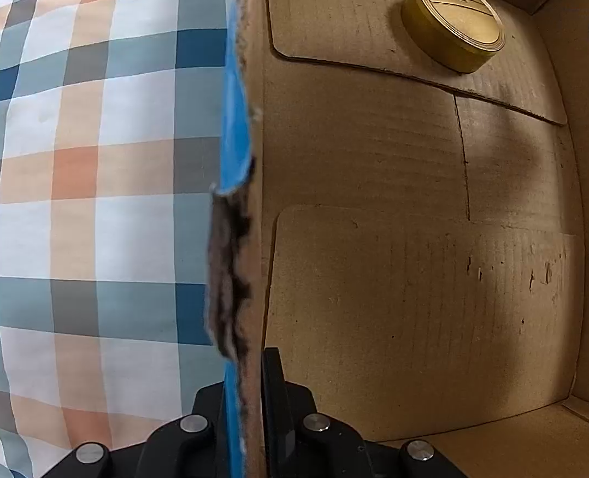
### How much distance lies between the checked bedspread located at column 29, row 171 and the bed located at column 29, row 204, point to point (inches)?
approximately 0.8 in

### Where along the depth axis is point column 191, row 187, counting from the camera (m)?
approximately 0.161 m

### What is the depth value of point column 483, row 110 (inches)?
approximately 7.2 in

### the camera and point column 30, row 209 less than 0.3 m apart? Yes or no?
yes

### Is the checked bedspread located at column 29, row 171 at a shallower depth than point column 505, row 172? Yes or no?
yes

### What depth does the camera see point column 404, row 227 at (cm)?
approximately 16.5 cm

